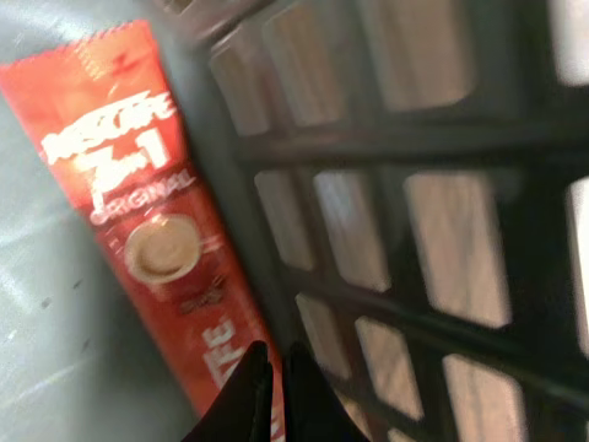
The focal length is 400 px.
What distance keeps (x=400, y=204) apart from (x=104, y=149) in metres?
0.07

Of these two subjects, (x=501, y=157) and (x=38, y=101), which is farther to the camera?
(x=38, y=101)

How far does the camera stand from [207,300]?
10.6cm

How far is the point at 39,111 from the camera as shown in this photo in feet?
0.27

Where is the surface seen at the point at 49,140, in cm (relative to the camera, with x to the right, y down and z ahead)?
(-5.4, -1.8, 8.5)

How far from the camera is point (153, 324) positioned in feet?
0.34

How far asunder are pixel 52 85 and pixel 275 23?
52 mm

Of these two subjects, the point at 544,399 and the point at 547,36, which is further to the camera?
the point at 544,399

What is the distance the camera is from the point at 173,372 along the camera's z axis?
111 mm

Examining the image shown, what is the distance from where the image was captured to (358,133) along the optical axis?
6.6 cm

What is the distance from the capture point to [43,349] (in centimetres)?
9.3

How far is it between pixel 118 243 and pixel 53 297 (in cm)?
2.1

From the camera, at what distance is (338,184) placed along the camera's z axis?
0.252ft

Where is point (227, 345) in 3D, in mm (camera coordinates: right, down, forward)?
(-19, 35, 111)

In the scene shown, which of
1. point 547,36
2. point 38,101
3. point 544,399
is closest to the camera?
point 547,36

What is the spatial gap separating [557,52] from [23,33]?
0.10m

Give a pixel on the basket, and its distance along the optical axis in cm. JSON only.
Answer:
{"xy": [405, 246], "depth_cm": 7.0}

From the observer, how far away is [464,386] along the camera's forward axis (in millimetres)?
74
